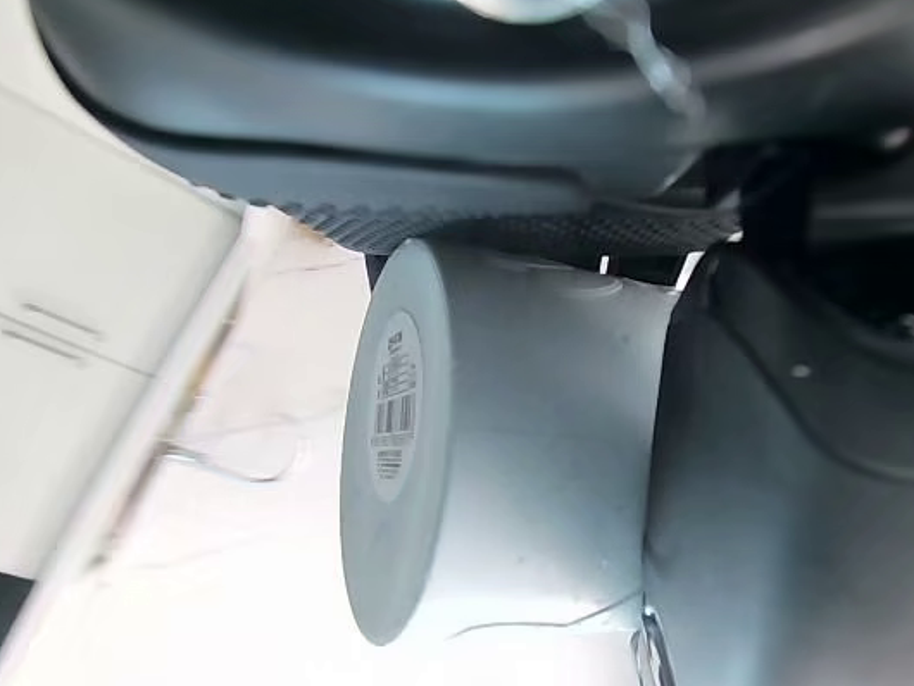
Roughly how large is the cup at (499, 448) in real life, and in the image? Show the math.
Physical span ≈ 5.3 cm
Edge pixels: (476, 630), (524, 259)
Apparent span = √((524 - 476)² + (630 - 259)²) = 374 px
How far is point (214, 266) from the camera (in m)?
1.190
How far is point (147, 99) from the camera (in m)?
0.049
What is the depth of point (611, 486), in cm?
7.2
